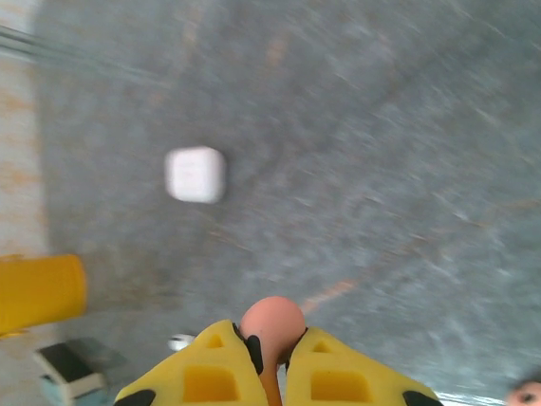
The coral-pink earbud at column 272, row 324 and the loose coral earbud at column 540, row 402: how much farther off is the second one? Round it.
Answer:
7cm.
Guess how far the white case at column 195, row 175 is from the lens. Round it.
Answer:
30cm.
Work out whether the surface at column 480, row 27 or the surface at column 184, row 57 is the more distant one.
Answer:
The surface at column 184, row 57.
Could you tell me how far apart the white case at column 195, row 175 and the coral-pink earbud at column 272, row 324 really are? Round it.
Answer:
23cm.
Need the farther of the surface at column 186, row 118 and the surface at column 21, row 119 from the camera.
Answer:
The surface at column 21, row 119.
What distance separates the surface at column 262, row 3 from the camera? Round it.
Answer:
27cm.
